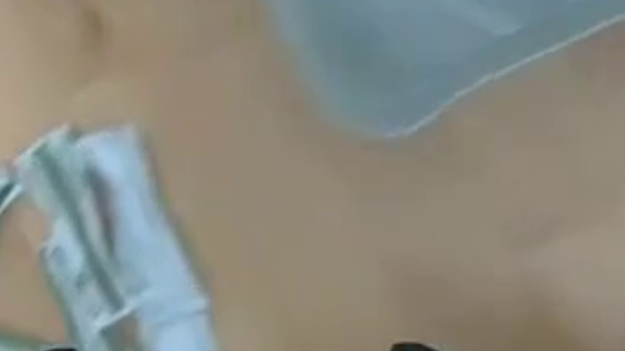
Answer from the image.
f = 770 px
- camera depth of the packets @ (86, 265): 12.7 inches
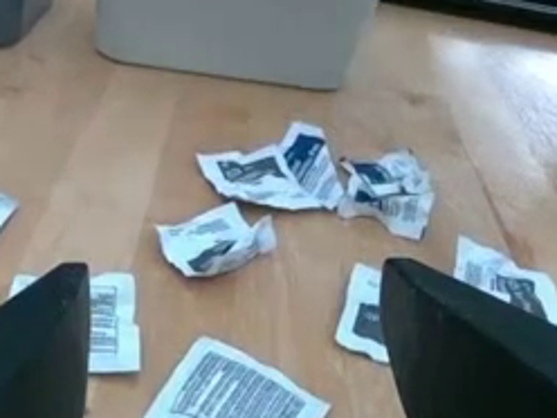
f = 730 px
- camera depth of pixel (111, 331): 11.0 inches
